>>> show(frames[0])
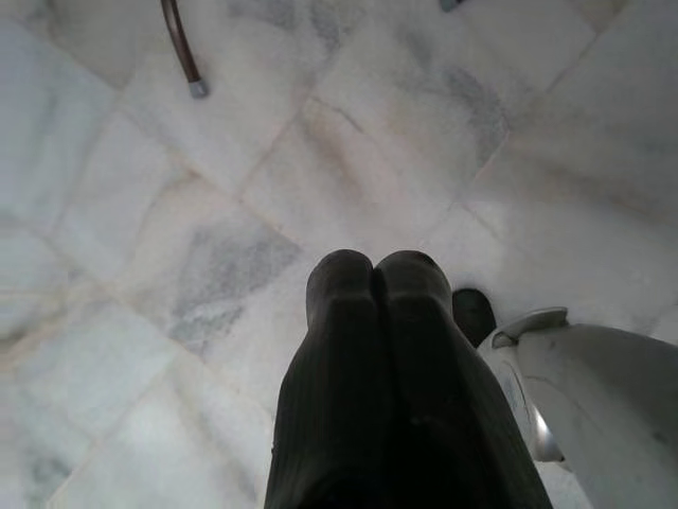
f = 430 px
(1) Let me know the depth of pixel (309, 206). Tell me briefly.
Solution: Close to 63.4 centimeters.
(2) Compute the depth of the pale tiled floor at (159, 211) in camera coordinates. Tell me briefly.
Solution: About 67.1 centimeters.
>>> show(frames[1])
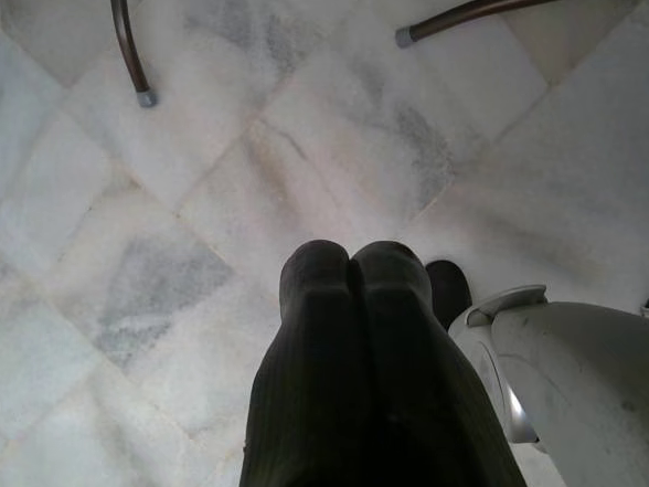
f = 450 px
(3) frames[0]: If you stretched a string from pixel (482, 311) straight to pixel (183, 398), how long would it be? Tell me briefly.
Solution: It comes to 46.4 centimeters.
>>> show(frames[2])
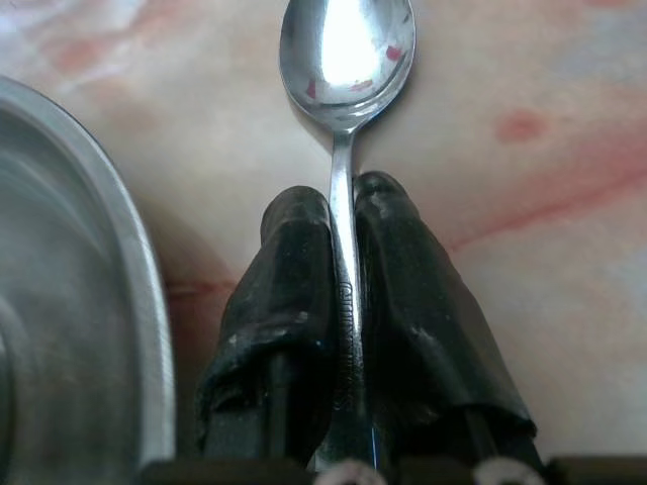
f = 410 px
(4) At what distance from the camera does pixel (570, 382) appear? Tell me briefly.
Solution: The camera is 8.0 centimeters from pixel (570, 382).
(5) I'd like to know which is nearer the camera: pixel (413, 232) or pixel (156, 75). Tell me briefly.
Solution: Pixel (413, 232) is nearer the lens.
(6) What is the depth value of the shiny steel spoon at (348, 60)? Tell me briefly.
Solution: Maybe 11.9 centimeters.
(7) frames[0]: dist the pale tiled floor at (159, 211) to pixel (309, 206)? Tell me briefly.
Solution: Somewhere around 23.6 centimeters.
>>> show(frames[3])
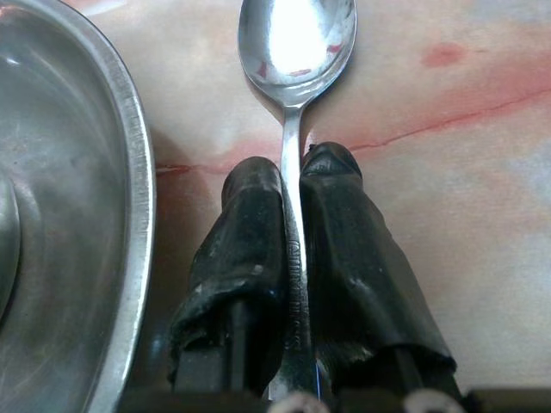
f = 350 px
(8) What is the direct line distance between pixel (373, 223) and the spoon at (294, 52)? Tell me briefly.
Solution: Somewhere around 7.3 centimeters.
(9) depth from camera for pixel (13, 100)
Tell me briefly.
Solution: Around 11.0 centimeters.
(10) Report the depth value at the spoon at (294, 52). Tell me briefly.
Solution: The depth is 11.5 centimeters.
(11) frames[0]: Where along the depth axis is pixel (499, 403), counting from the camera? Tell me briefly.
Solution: 6.8 centimeters from the camera.
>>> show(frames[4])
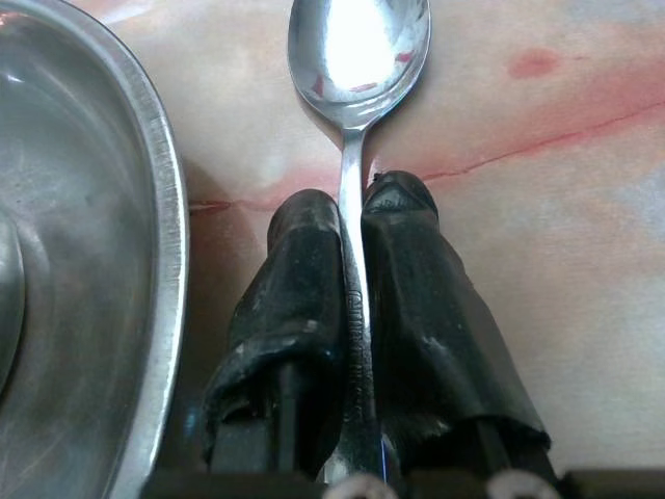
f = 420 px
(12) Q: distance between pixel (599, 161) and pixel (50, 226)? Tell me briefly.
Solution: About 13.9 centimeters apart.
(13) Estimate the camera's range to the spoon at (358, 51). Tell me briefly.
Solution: Looks like 11.7 centimeters.
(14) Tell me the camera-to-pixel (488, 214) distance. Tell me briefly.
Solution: Maybe 9.7 centimeters.
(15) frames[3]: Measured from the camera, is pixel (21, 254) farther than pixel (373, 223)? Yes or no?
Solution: yes
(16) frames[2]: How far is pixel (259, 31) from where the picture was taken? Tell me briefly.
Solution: Depth: 13.1 centimeters.
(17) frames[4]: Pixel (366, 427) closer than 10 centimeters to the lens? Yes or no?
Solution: yes
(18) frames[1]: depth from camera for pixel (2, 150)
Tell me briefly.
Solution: That's 70.0 centimeters.
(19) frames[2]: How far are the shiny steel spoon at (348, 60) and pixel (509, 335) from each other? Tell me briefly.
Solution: Straight line: 8.7 centimeters.
